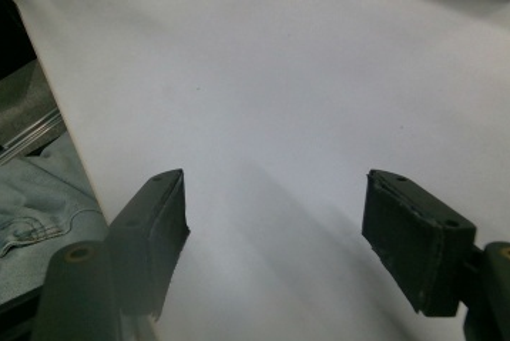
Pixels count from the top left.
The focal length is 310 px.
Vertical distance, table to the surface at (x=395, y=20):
0 millimetres
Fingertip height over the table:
27 millimetres
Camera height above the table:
127 millimetres
